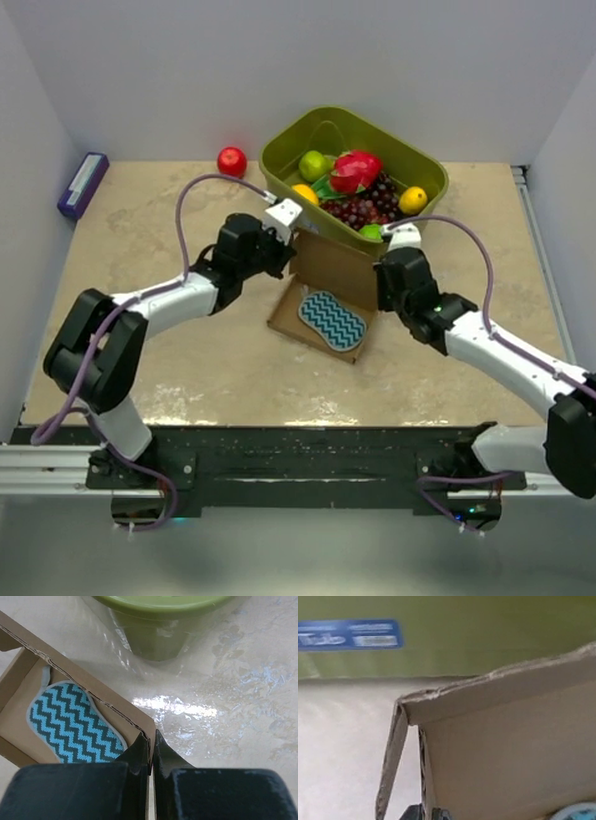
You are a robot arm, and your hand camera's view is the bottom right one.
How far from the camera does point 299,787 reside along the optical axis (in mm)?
266

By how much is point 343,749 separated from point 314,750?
18 millimetres

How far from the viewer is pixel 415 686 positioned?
0.29m

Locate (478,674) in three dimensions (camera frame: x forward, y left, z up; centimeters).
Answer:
(26.6, -1.9, 2.0)

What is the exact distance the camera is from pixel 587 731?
0.17 m

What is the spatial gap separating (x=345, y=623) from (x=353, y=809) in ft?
0.37

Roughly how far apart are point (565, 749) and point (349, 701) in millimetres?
157

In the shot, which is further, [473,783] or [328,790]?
[328,790]

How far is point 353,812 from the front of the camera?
26.0cm

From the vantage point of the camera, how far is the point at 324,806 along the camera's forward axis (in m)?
0.26

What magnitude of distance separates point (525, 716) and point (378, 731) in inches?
6.02

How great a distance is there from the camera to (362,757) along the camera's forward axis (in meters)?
0.27

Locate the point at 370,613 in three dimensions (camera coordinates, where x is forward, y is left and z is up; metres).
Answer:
(0.197, 0.033, 0.040)

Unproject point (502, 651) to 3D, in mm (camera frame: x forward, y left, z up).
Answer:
(236, -29, 29)

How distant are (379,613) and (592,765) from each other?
0.12m

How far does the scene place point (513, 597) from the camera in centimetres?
18.8

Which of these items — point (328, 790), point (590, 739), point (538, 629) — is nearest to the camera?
point (590, 739)

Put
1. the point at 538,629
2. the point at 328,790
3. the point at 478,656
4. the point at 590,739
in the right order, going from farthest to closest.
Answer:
the point at 328,790 → the point at 478,656 → the point at 538,629 → the point at 590,739

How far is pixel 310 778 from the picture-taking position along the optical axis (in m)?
0.27

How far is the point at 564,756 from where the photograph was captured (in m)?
0.18

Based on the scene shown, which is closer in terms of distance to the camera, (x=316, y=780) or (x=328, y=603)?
(x=328, y=603)

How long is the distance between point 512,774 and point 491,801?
27 mm
